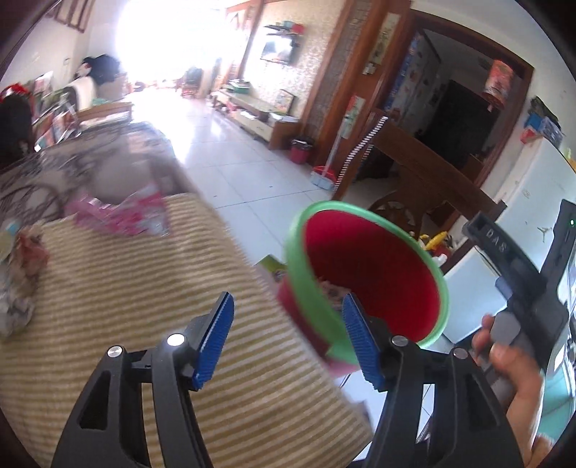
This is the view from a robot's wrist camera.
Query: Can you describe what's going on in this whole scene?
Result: A black two-fingered gripper hovers near a wooden table in a bright home with a shiny tiled floor. A round container with a green rim and a red inside stands beside the table, and a crumpled pink item lies on the tabletop. A hand grips a black device on the right, and a long room with furniture stretches towards a bright opening at the back.
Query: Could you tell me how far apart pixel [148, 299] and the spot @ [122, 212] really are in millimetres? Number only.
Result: 121
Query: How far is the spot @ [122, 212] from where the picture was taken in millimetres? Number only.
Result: 225
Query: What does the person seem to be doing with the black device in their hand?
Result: Holding up a handheld gripper
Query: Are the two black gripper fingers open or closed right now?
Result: Open
